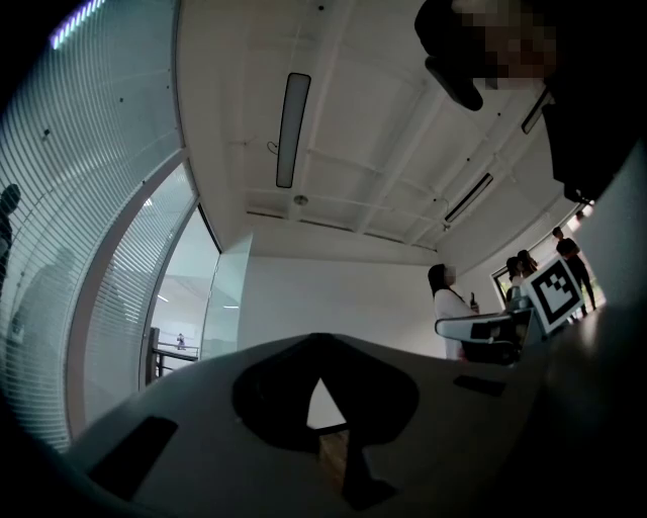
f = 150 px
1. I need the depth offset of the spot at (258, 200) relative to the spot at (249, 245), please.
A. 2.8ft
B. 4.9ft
B. 4.9ft
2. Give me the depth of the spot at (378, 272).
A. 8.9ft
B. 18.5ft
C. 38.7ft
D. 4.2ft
A. 8.9ft
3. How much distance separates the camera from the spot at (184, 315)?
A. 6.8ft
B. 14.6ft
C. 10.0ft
A. 6.8ft
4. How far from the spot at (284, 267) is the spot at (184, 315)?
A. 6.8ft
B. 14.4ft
A. 6.8ft
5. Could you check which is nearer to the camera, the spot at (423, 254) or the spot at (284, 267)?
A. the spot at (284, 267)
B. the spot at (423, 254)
A. the spot at (284, 267)
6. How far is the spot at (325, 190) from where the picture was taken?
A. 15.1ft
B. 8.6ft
B. 8.6ft
